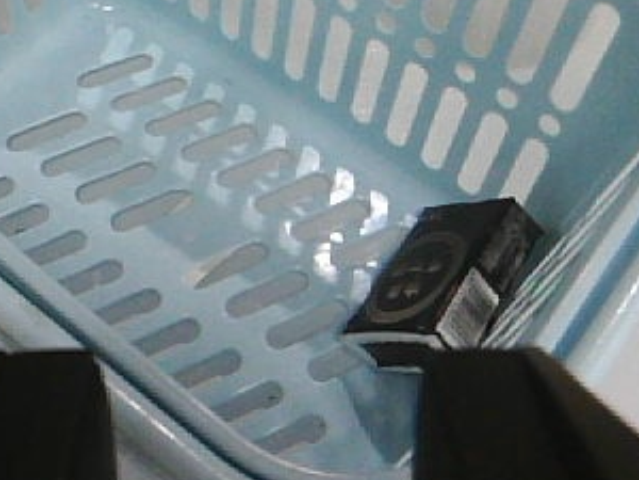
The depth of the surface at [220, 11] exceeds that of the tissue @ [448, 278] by 73 mm.
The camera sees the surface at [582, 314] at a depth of 263 mm.
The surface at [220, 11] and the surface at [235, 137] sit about 59 mm from each other.
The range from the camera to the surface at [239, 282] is 453 mm.
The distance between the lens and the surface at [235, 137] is 489 mm.
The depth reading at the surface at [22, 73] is 489 mm.
